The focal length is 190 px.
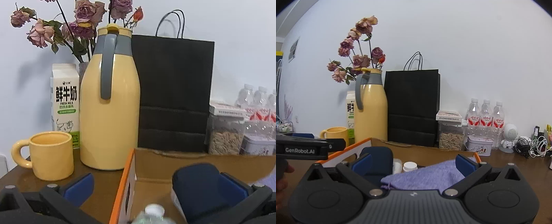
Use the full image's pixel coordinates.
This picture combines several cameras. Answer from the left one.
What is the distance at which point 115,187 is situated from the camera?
340 mm

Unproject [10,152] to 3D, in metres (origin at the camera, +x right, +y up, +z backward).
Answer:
(-0.579, -0.168, -0.718)

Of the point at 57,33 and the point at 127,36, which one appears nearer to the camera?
the point at 127,36

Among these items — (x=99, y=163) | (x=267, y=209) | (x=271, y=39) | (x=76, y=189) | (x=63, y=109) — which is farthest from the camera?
(x=271, y=39)

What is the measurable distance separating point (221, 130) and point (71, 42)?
19.86 inches

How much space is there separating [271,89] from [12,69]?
100.4cm

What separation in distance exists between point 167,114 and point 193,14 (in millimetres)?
357

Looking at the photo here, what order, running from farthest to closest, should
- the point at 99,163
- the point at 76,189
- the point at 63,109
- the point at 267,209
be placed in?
the point at 63,109, the point at 99,163, the point at 76,189, the point at 267,209

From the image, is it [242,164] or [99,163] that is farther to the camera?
[99,163]

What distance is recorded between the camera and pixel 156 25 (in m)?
0.591

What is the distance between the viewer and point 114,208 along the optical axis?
17.8 cm

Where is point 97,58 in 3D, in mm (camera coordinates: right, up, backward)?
(-87, 112, -391)

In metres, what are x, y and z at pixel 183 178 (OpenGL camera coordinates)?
(0.055, -0.082, -0.223)

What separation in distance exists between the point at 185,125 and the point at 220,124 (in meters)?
0.100

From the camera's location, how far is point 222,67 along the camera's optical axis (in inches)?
23.44

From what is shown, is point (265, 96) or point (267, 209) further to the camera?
point (265, 96)

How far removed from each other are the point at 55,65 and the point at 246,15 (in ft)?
2.122

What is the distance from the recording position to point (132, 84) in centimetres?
40.7

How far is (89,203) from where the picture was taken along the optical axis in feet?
0.940

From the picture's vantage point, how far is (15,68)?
656mm

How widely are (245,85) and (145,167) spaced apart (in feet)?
1.464

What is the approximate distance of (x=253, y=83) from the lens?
1.942 ft

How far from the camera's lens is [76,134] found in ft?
1.677
